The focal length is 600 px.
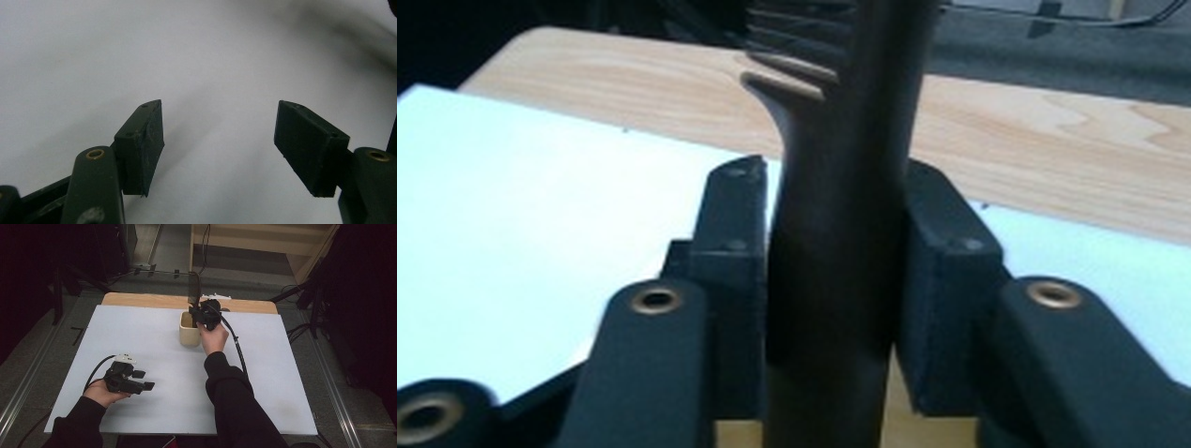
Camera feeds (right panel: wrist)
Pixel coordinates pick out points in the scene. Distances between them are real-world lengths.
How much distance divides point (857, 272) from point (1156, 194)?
0.775ft

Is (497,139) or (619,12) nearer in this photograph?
(497,139)

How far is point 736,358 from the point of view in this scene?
0.08 metres

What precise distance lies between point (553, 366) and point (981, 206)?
19.3 cm

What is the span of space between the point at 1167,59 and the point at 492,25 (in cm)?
132.7

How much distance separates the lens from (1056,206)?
275 millimetres

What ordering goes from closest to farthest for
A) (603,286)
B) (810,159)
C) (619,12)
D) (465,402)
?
(465,402), (810,159), (603,286), (619,12)

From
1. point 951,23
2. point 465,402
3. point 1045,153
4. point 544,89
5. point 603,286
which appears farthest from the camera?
point 951,23

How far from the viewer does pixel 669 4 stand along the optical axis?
1.32 metres

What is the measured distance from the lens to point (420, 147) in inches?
14.41

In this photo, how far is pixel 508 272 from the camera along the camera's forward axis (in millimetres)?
287

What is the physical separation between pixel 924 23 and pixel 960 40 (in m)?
1.43

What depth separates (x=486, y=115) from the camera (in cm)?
37.5

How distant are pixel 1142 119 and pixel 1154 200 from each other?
0.171 ft

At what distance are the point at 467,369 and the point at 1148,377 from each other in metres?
0.27

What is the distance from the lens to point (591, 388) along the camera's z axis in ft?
0.20

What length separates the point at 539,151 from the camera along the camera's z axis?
342mm

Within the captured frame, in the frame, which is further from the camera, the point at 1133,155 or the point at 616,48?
the point at 616,48

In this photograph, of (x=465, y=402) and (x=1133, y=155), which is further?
(x=1133, y=155)

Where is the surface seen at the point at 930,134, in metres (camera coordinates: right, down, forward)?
(0.071, -0.047, 0.319)

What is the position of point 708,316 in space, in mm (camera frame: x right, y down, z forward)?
(-11, 11, 74)

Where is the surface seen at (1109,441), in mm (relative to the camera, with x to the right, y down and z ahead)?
(28, 19, 54)

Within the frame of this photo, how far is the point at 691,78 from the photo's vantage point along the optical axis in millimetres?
389
